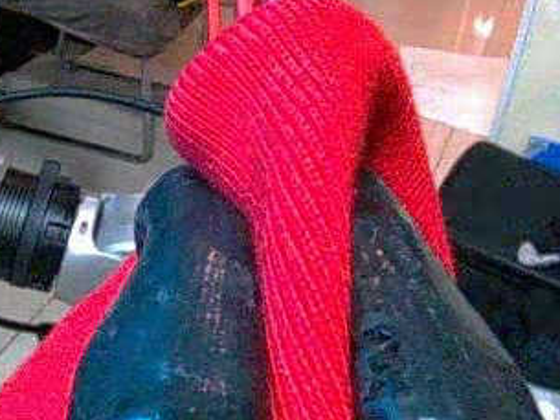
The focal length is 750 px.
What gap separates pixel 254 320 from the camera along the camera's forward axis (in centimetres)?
6.3

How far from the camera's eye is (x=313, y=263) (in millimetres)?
64

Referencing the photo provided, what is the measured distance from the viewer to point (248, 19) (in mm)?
74

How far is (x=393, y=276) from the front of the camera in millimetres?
67

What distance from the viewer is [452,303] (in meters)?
0.066

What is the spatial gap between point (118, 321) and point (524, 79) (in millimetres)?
1397

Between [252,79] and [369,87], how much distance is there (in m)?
0.015

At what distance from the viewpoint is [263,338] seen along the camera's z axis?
63 mm

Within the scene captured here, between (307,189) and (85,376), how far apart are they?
2.4 cm

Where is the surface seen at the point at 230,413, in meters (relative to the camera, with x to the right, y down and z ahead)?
(-0.004, 0.015, 0.056)

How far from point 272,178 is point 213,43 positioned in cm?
1.8

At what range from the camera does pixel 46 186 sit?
36.4 centimetres

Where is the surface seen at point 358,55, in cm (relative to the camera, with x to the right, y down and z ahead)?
(0.8, -1.6, 7.7)

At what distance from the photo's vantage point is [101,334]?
63mm

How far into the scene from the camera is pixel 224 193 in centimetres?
7.4

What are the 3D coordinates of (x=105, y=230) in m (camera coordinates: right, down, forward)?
(-0.087, 0.010, 0.364)

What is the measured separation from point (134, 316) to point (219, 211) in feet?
0.049

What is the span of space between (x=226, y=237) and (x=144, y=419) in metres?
0.020
